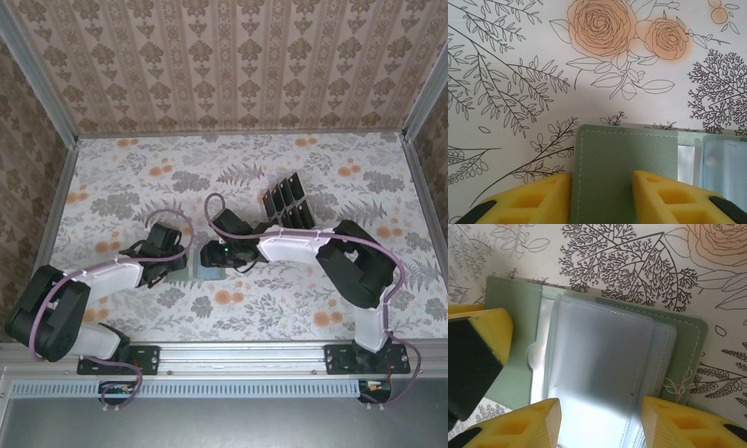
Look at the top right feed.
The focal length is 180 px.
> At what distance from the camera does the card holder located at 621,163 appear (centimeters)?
9.7 cm
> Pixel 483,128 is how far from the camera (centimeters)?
8.9 cm
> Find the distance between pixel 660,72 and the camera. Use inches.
4.3 in
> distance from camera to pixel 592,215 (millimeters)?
92 mm
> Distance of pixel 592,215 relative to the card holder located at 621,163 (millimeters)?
30 mm
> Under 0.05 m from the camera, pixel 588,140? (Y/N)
N
